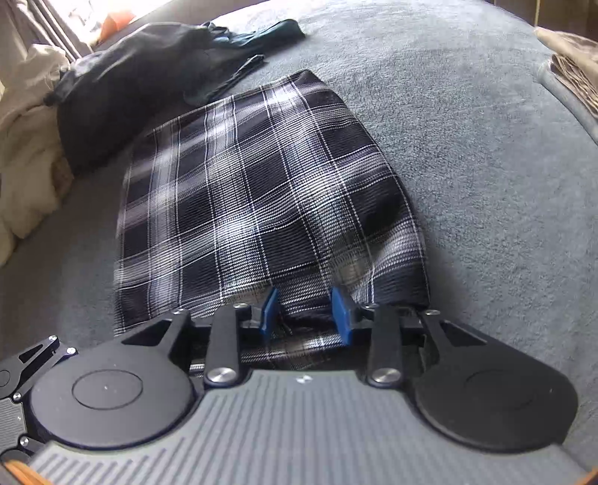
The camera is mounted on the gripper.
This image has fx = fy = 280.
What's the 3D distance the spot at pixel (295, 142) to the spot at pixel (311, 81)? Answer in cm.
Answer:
9.1cm
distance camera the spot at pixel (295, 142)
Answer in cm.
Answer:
19.6cm
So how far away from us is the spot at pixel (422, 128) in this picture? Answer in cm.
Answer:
22.0cm
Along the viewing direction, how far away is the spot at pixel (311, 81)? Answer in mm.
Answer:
241mm
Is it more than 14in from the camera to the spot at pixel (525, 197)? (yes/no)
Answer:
no
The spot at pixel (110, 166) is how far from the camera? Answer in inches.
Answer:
13.2in
